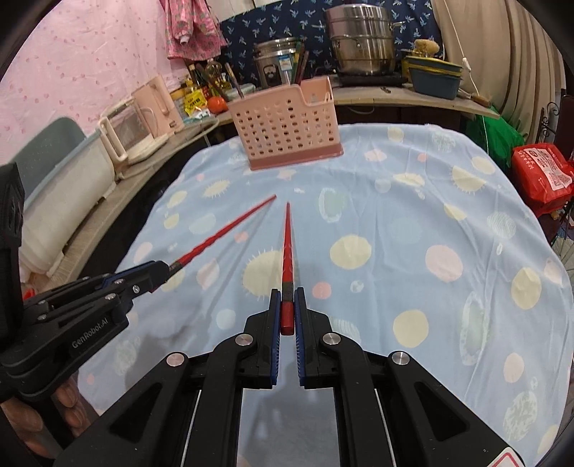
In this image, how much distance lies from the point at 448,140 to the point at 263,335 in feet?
1.500

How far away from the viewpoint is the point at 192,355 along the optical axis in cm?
19.6

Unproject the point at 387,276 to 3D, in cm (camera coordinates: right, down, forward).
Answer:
(9.9, 3.5, 20.6)

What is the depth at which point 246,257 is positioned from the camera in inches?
10.73

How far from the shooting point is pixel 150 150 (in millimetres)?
551

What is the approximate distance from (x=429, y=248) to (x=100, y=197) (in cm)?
71.8

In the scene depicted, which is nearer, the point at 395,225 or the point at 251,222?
the point at 395,225

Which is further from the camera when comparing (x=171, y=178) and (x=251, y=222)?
(x=171, y=178)

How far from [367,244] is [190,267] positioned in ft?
0.756

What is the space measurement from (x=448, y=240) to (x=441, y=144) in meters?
0.236

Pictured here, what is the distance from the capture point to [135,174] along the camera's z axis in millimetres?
488

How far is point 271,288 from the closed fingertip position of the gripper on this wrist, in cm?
10.8

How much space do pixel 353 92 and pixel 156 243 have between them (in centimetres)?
74.7

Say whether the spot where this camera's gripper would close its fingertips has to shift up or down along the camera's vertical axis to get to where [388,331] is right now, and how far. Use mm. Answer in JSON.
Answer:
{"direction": "down", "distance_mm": 43}

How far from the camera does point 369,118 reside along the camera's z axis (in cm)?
68.6

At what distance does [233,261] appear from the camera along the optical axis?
0.273 m

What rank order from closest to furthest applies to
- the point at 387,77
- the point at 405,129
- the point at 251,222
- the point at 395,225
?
the point at 395,225 < the point at 251,222 < the point at 405,129 < the point at 387,77

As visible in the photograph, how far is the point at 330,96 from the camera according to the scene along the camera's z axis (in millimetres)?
340

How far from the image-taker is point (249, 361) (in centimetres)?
6.6

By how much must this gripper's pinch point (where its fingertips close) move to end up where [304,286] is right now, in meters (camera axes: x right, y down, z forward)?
(0.015, 0.010, 0.097)

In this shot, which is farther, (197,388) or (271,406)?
(271,406)

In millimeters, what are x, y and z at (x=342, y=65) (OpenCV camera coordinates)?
(216, -712, 674)

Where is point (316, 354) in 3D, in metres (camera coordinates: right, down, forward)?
(0.010, 0.038, 0.068)

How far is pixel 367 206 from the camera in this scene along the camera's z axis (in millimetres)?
278

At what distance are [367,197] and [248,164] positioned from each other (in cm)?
27.9

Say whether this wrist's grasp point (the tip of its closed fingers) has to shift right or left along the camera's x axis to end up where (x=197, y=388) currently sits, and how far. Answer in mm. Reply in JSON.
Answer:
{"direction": "left", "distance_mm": 31}

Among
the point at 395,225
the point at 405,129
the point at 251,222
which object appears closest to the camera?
the point at 395,225
